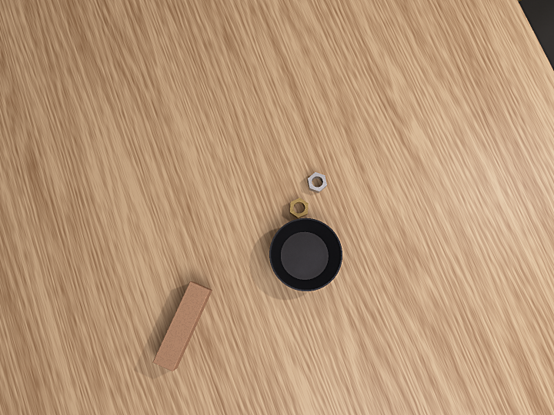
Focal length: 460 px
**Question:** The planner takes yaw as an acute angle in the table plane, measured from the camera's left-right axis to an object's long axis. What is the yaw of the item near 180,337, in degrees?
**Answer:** 67

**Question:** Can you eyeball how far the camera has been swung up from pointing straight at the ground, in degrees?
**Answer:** 10

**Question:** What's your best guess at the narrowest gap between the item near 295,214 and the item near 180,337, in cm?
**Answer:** 16

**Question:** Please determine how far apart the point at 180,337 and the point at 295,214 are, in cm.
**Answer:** 23

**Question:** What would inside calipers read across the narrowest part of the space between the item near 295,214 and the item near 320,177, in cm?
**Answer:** 2

